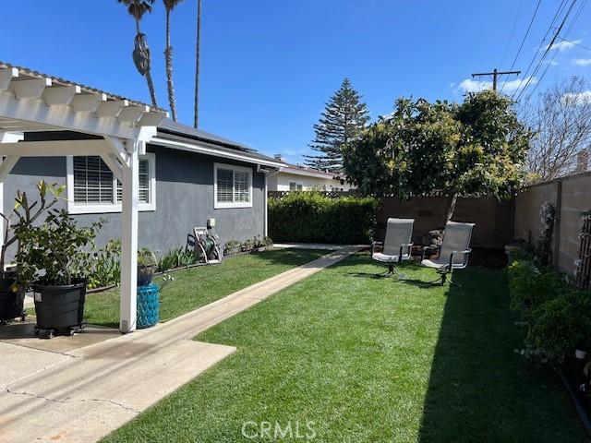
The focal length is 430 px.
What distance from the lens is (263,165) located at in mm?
13883

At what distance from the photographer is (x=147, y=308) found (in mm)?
5312

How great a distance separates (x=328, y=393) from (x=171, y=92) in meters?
26.2

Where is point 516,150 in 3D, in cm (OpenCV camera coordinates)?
(614, -196, 1205)

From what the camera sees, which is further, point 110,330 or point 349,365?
point 110,330

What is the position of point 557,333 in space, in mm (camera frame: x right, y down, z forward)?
(2146, 920, 3562)

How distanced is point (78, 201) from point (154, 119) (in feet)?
10.9

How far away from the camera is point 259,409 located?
3.26 metres

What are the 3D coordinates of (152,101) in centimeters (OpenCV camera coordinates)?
(-915, -773, 2786)

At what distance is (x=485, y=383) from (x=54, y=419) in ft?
11.3

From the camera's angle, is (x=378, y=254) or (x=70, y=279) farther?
(x=378, y=254)

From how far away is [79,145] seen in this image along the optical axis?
5.10 metres

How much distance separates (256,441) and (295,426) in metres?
0.31

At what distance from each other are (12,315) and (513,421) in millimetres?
5529

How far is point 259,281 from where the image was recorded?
8422mm

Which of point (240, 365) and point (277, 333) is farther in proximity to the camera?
point (277, 333)

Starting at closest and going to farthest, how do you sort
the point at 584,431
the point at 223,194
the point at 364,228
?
the point at 584,431
the point at 223,194
the point at 364,228

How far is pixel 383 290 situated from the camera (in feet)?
24.4

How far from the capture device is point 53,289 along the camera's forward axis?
15.6 feet

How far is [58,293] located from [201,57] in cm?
2535

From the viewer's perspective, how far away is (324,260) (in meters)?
11.1

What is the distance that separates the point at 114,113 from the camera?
4.51 m

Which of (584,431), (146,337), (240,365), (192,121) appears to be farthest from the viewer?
(192,121)
